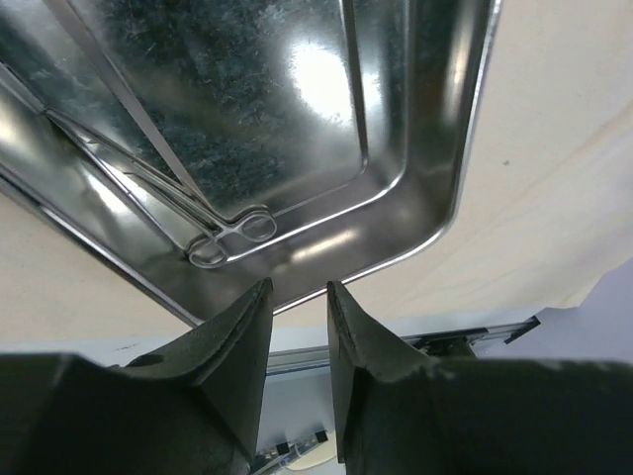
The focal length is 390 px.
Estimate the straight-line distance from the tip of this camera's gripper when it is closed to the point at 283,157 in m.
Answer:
0.075

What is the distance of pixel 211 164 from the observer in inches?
7.17

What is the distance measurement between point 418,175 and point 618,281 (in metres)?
0.751

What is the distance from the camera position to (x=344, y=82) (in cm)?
17.3

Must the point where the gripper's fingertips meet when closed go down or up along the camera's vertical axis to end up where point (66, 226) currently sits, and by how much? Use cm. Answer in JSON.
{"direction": "up", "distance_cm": 2.2}

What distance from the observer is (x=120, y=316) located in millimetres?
254

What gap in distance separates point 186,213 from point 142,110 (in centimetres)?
6.3

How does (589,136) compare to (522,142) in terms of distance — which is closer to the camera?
(522,142)

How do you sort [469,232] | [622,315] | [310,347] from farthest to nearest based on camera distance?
[622,315] → [310,347] → [469,232]

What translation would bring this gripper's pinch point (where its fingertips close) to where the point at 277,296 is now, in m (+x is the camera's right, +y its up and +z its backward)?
(-0.018, -0.016, -0.088)

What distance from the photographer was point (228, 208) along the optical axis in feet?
0.688

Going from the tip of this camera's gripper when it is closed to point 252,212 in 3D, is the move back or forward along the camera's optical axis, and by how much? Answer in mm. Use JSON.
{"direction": "forward", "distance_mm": 68}

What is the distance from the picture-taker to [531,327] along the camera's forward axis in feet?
2.820

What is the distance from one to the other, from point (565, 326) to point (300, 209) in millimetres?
815

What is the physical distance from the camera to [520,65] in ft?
0.674

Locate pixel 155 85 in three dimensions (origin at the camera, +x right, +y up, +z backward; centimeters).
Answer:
(-5.9, 5.8, -14.3)

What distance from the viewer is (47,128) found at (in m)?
0.138

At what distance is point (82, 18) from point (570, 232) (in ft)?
1.635

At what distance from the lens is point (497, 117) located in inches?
9.15

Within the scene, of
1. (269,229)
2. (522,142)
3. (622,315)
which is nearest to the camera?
(269,229)

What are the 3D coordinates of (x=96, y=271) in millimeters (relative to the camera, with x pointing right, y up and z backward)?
(-120, -16, -212)

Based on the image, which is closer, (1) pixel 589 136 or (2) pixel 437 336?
(1) pixel 589 136

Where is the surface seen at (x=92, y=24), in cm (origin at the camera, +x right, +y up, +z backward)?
(-7.0, 6.9, -12.1)

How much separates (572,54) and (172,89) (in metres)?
0.212

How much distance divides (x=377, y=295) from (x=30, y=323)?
28.1 centimetres

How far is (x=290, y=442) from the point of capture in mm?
926

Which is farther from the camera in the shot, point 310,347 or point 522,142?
point 310,347
